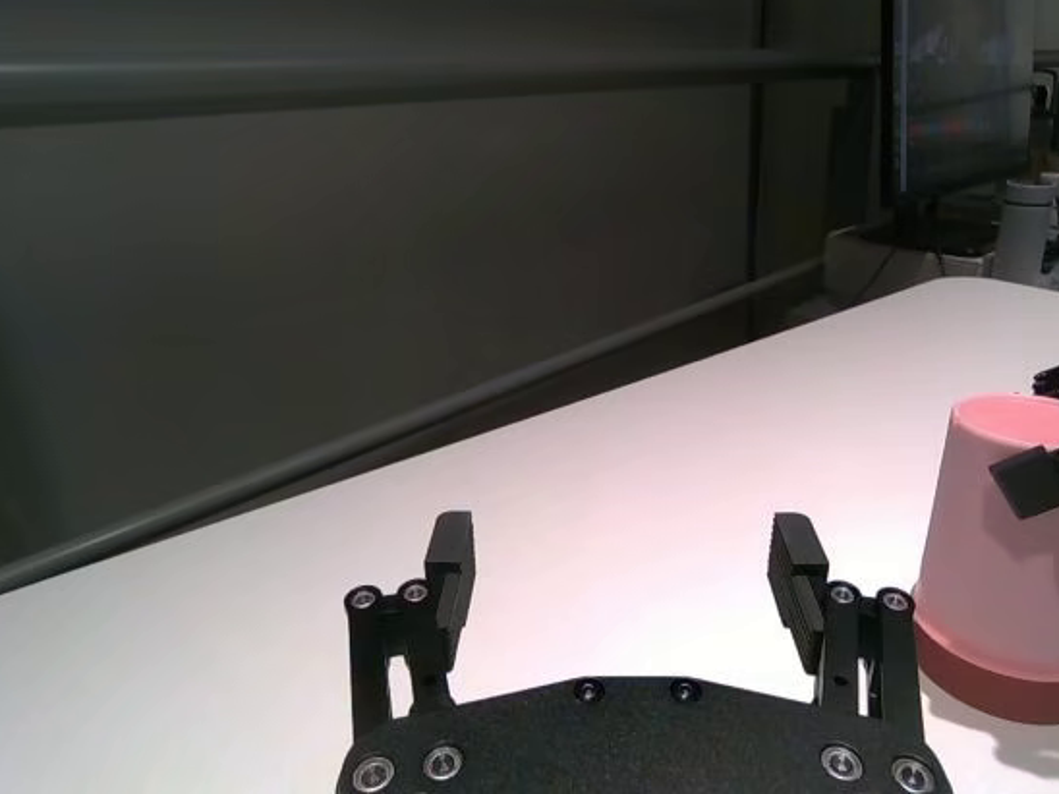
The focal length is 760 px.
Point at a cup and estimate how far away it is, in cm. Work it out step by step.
Location: (1015, 534)
Edge pixels: (1010, 717), (1017, 396)
Span in the image = √((1017 − 1010)² + (717 − 396)²) = 321 px
Physical span ≈ 11.3 cm
Depth = focal length × physical span / span in the image = 760 × 11.3 / 321 = 26.8 cm
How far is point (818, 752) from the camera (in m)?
0.096
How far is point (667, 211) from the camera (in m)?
1.327
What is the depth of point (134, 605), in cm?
33.8
